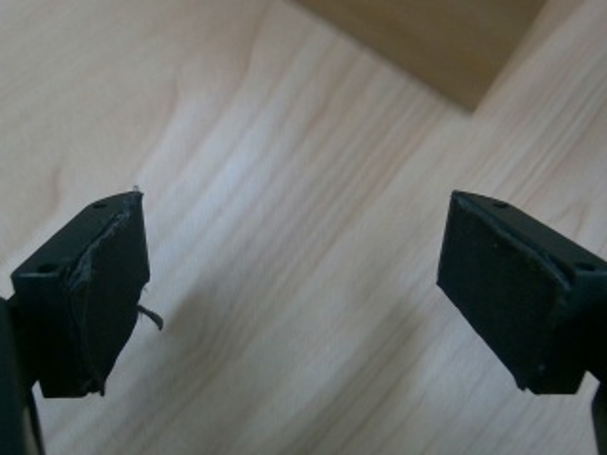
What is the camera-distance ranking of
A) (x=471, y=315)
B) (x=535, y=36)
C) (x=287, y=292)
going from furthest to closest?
(x=535, y=36), (x=287, y=292), (x=471, y=315)

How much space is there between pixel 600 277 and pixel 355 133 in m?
0.086

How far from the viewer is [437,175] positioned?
0.134 metres

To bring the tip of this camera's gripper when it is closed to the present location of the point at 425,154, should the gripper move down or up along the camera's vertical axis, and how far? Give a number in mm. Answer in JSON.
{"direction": "up", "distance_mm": 26}

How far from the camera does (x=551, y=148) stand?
5.55 inches

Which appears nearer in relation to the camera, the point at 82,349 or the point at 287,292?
the point at 82,349

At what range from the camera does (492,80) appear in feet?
0.430

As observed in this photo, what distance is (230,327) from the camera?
0.360 feet

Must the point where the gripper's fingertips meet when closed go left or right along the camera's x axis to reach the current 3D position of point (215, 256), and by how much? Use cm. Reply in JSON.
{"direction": "left", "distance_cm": 2.6}

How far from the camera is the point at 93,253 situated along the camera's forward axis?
6.9cm

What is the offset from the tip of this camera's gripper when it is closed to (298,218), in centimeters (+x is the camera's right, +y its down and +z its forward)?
(-0.2, -0.5, 1.2)

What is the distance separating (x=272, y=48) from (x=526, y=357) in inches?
5.06

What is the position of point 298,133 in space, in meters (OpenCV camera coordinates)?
(-0.002, -0.031, 0.137)

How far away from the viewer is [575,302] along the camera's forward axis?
0.069m

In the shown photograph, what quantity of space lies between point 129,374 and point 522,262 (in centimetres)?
9.3

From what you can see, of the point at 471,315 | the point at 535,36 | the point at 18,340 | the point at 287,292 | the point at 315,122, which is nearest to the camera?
the point at 18,340

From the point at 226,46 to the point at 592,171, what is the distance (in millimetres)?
131

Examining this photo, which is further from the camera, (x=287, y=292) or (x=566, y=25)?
(x=566, y=25)

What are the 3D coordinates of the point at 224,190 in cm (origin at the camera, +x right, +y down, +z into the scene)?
(-2.5, -1.2, 12.7)

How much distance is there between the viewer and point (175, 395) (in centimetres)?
10.2

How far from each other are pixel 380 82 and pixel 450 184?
45mm

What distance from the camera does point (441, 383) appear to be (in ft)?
0.354

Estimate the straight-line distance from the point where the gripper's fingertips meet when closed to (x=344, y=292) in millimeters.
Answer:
20

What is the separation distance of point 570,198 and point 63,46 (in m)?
0.183

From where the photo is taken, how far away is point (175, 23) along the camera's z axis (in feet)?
0.511

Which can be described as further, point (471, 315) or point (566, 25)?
point (566, 25)

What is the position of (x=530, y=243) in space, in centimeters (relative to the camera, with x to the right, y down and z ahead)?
(4.0, 0.3, 7.7)
